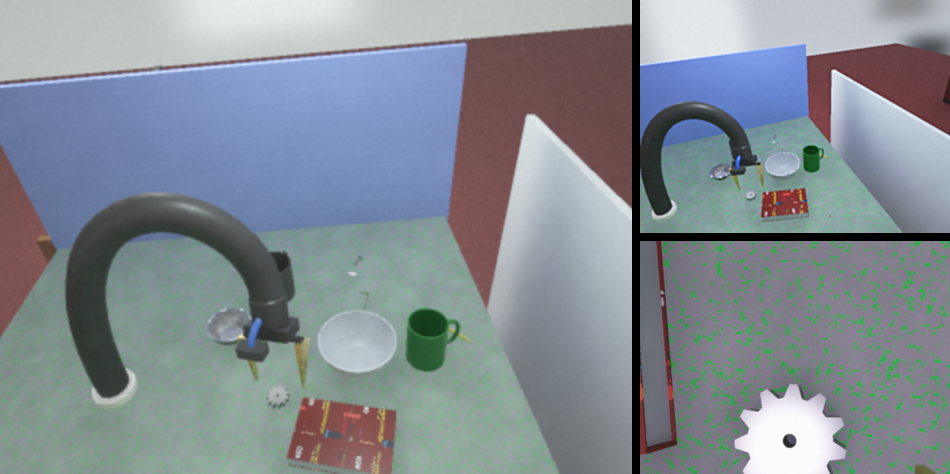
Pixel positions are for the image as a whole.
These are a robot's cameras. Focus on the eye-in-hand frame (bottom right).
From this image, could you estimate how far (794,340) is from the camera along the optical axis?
0.513ft

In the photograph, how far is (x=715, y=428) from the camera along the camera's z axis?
0.156m

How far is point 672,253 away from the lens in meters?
0.169

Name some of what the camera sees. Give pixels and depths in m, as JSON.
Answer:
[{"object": "gear", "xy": [783, 453], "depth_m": 0.138}]

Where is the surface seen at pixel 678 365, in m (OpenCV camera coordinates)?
(-0.056, 0.004, 0.162)

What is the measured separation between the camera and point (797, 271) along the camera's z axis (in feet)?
0.525

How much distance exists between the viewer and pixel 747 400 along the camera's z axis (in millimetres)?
156

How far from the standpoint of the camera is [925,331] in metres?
0.149

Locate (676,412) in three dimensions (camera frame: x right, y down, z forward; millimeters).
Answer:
(-57, 26, 159)

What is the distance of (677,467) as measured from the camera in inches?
6.16

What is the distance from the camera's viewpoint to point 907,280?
15.3 cm
